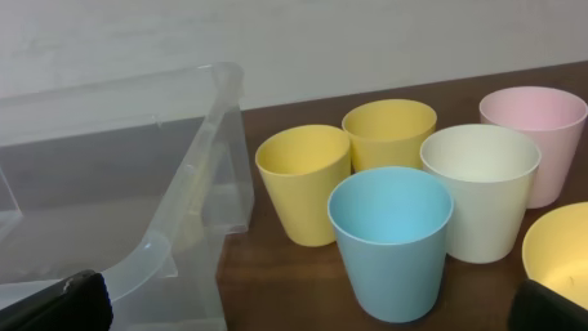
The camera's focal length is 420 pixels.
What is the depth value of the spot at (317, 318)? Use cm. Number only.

29.2

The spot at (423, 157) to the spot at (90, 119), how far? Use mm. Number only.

318

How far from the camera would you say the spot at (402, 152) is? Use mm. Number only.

316

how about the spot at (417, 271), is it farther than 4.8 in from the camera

yes

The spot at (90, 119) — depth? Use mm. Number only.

414

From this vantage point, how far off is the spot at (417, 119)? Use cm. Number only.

35.4

